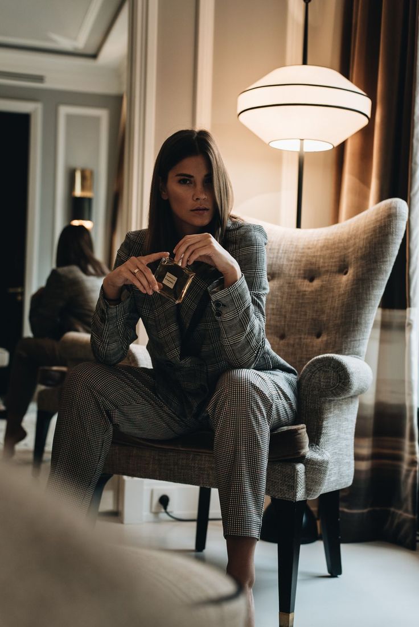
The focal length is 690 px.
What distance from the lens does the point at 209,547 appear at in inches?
85.3

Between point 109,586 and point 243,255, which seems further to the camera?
point 243,255

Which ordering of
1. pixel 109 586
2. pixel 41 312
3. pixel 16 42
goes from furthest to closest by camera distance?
pixel 16 42 > pixel 41 312 > pixel 109 586

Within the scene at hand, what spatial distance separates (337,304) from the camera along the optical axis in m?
2.00

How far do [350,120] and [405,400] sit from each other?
36.4 inches

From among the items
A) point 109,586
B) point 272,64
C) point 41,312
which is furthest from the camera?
point 41,312

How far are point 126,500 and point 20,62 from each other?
4.28 metres

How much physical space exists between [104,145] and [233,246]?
4301 mm

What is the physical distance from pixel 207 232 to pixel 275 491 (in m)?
0.64

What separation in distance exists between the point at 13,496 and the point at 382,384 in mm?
2143

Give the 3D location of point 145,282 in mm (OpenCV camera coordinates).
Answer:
(-143, -69, 1547)

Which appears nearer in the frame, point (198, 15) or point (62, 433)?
point (62, 433)

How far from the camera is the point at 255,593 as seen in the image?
5.93 ft

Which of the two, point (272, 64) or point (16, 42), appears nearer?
point (272, 64)

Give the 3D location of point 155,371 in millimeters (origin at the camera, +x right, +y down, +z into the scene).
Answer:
(-131, 140, 1679)

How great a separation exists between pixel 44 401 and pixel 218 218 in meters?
1.46

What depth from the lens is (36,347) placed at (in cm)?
329

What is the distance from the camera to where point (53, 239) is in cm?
560

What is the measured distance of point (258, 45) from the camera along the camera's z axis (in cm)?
254

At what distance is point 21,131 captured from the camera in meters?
5.65

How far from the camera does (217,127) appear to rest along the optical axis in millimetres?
2512

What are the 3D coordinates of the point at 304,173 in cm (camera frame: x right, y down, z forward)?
(36, -53, 259)

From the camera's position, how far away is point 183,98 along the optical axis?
246 cm
